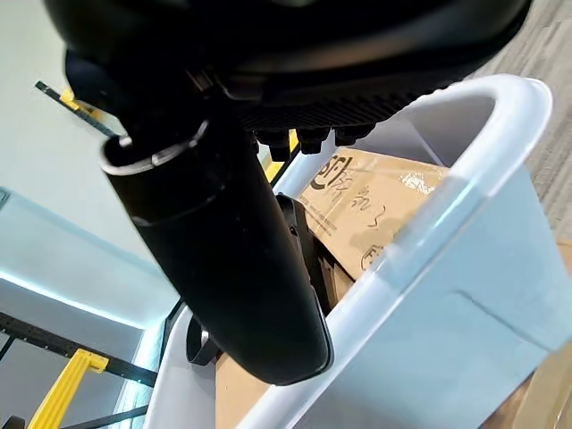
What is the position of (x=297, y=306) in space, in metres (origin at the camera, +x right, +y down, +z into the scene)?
(0.003, 0.021, 0.067)

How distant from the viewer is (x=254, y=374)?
0.077 metres

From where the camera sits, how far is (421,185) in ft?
0.823

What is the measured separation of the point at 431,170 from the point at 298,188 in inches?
11.66

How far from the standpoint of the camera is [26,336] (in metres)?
0.740

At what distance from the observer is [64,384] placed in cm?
69.6

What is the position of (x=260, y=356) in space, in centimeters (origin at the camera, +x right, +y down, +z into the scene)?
(-0.7, 3.5, 7.1)

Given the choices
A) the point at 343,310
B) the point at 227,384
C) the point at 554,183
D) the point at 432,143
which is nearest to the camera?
the point at 343,310

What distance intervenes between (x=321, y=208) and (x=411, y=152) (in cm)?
13.9

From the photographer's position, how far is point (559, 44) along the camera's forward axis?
2.339 ft

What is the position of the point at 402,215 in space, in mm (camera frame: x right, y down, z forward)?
(108, -6, 251)

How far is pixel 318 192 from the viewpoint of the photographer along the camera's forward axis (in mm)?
426

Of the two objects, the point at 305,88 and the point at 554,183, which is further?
the point at 554,183

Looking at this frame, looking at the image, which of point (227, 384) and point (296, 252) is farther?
point (227, 384)

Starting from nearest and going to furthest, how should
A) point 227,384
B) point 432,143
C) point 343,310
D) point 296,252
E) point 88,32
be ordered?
1. point 88,32
2. point 296,252
3. point 343,310
4. point 432,143
5. point 227,384

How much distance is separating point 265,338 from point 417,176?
247mm

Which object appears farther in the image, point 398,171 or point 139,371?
point 139,371

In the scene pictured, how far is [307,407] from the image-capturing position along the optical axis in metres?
0.175

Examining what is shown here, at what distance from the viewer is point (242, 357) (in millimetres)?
72

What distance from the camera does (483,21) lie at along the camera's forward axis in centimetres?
4.1

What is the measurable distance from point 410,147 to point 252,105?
281 millimetres

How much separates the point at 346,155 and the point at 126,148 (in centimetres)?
39.8
